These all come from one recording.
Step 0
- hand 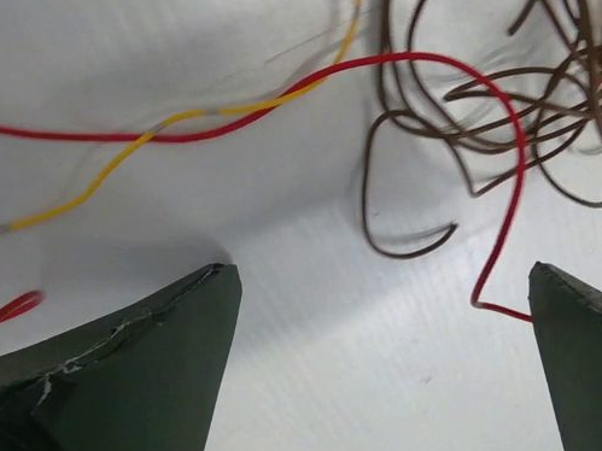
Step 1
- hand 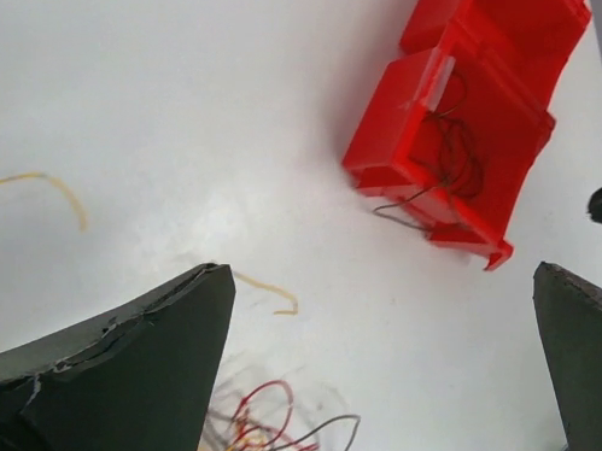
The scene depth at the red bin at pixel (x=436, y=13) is 39.5 cm.
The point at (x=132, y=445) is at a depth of 9.9 cm.
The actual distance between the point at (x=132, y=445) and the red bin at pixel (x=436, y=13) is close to 38.4 cm.
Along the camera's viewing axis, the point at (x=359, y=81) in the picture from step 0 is 14.3 cm out.
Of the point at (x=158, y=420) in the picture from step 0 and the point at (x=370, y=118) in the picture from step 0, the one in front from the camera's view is the point at (x=158, y=420) in the picture from step 0.
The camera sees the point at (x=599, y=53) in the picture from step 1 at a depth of 64.2 cm.
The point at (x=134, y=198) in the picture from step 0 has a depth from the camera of 14.5 cm.
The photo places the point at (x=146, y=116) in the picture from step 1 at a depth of 34.2 cm.
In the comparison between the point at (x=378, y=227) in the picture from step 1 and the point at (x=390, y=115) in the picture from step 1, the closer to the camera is the point at (x=390, y=115) in the picture from step 1.
